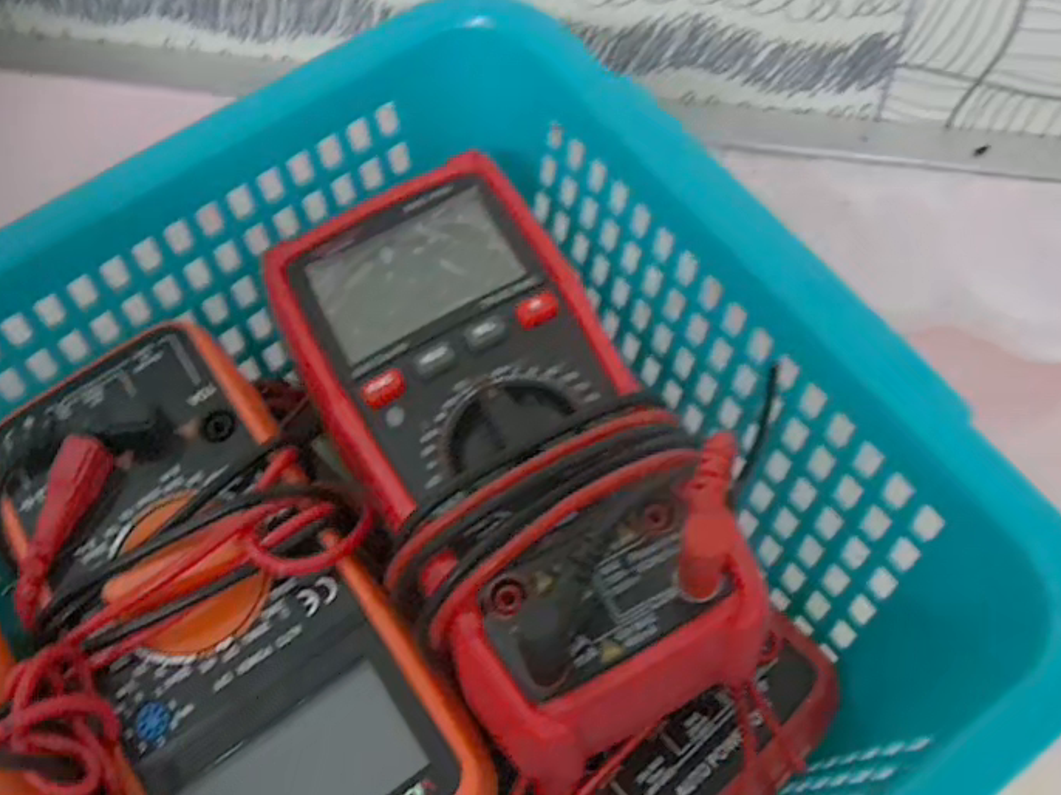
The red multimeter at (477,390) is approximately 7 centimetres in width.
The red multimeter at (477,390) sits 28 centimetres from the camera.
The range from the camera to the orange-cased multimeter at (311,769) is 25 centimetres.
